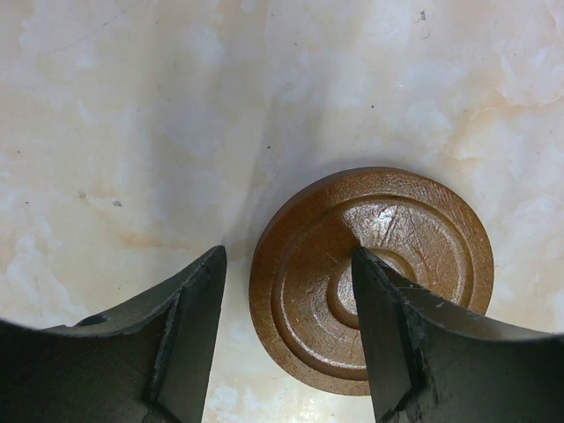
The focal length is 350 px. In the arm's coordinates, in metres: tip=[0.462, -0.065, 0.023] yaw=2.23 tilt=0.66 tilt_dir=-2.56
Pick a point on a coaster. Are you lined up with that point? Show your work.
Coaster: at (414, 221)
Spot straight below the gripper: (288, 256)
Offset right in the picture ≈ 0.053 m
Offset up in the picture ≈ 0.016 m
Picture right, in the arm's axes = (cos(yaw), sin(yaw)) = (cos(2.23), sin(2.23)) = (-0.612, 0.790)
Picture up, in the arm's axes = (-sin(yaw), cos(yaw)) = (-0.790, -0.612)
Move = offset right × picture right + offset up × picture up = 0.053 × (-0.612, 0.790) + 0.016 × (-0.790, -0.612) = (-0.045, 0.032) m
Target = tip + move = (0.462, -0.065) + (-0.045, 0.032) = (0.417, -0.033) m
Length of the move = √((-0.045)² + 0.032²) = 0.055 m
Lined up (within 0.02 m)? 0.055 ≥ 0.02, so no
